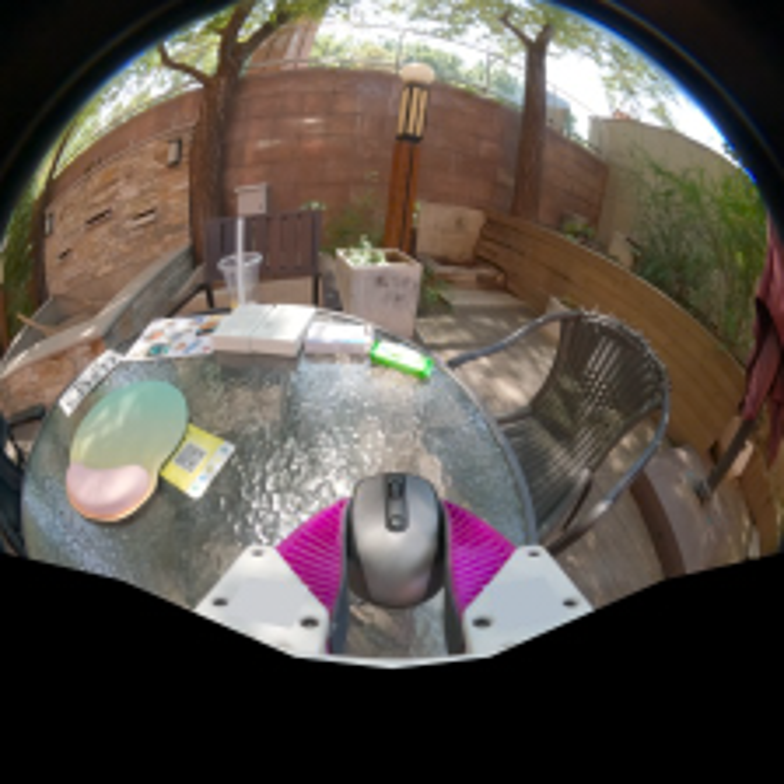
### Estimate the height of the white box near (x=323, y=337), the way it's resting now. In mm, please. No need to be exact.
19 millimeters

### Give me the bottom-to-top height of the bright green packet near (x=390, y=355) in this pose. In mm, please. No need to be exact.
17 millimeters

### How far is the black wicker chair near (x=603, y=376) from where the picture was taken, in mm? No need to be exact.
734 millimeters

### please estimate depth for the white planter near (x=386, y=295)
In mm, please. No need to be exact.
1730 millimeters

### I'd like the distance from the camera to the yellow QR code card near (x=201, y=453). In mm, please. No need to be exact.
293 millimeters

